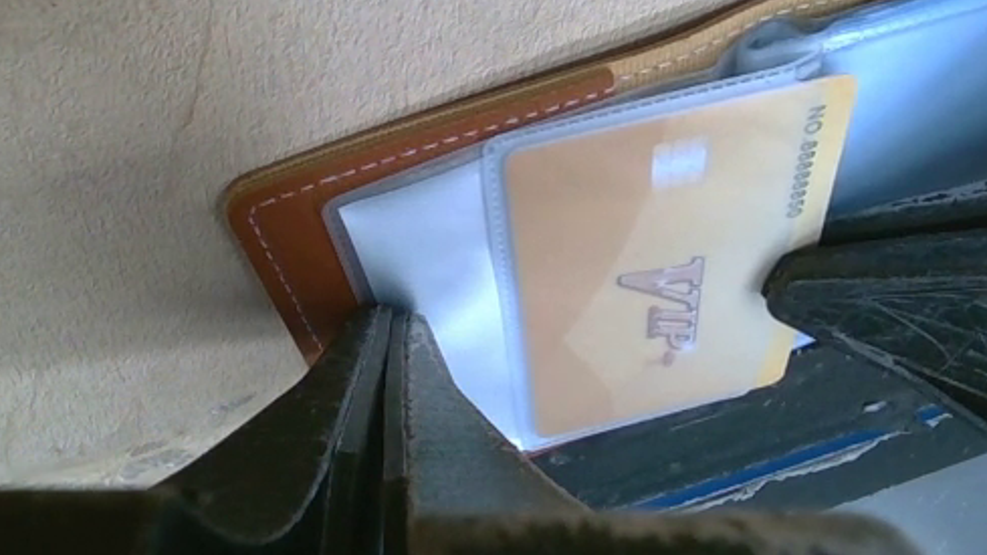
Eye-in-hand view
[request] Does the gold VIP card appear on the left or right relative to the tool tip?
[reply] Right.
[request] What is the remaining forward travel for the fingers to reach the gold VIP card?
[reply] About 1.0 centimeters.
[request] right shift needed to reach the card holder at (281, 196)? Return a boolean.
[reply] False
